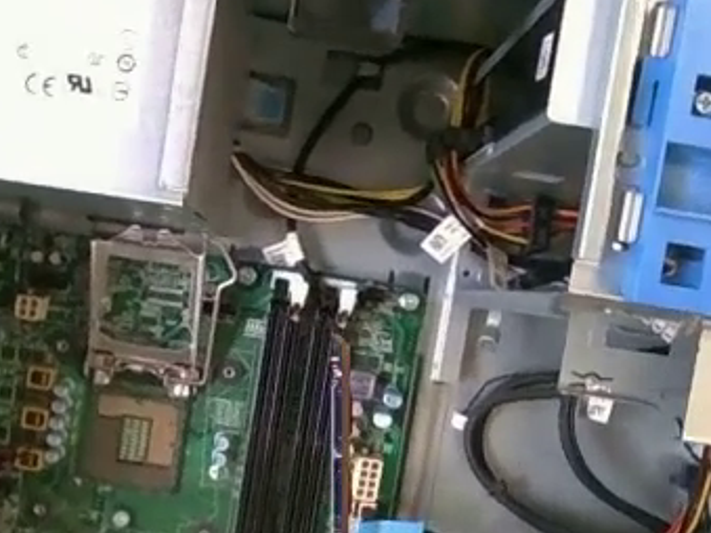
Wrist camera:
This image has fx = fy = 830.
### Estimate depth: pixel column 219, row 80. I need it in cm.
25.7

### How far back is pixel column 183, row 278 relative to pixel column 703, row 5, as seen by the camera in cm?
13.8

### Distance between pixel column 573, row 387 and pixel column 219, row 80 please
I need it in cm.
17.9

